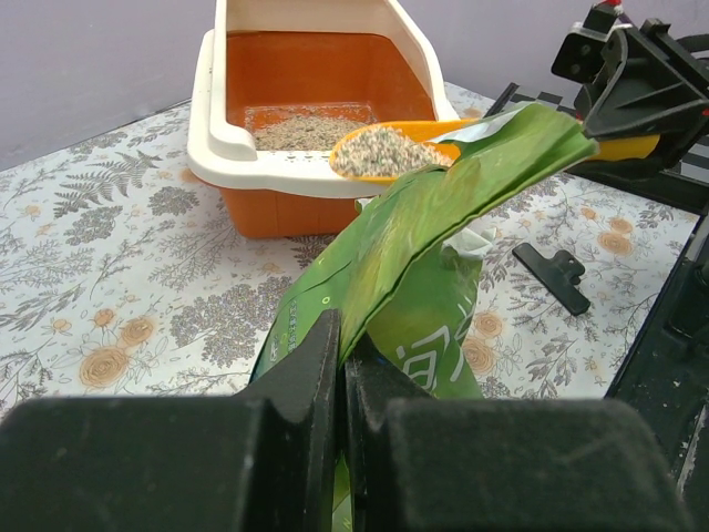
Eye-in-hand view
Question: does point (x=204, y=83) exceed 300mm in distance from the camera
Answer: yes

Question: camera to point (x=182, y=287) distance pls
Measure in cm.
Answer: roughly 43.8cm

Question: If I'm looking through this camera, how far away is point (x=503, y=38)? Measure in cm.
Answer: roughly 74.5cm

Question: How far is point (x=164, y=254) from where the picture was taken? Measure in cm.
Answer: roughly 47.0cm

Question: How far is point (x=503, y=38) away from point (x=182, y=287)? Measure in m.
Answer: roughly 0.679m

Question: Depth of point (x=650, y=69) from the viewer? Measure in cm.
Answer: roughly 31.2cm

